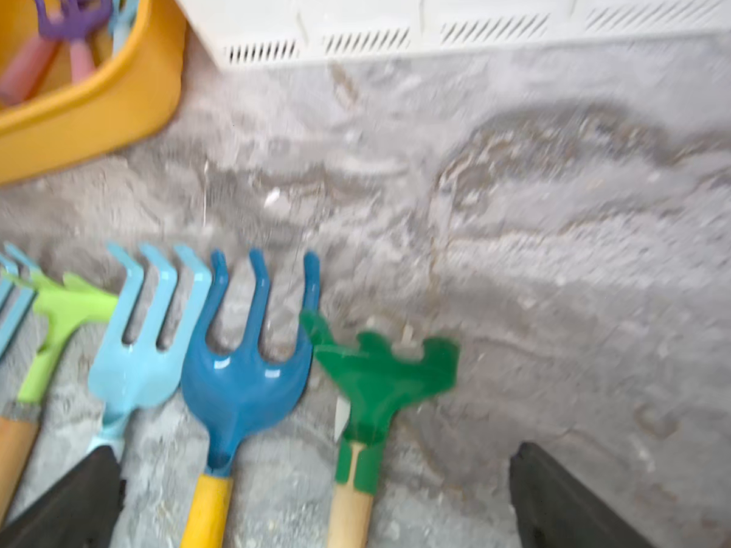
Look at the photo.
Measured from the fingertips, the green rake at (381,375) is 0.11 m away.
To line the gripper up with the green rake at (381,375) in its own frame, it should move 0.03 m right and 0.06 m down.
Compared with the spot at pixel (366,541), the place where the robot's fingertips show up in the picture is higher.
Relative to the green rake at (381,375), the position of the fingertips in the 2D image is lower.
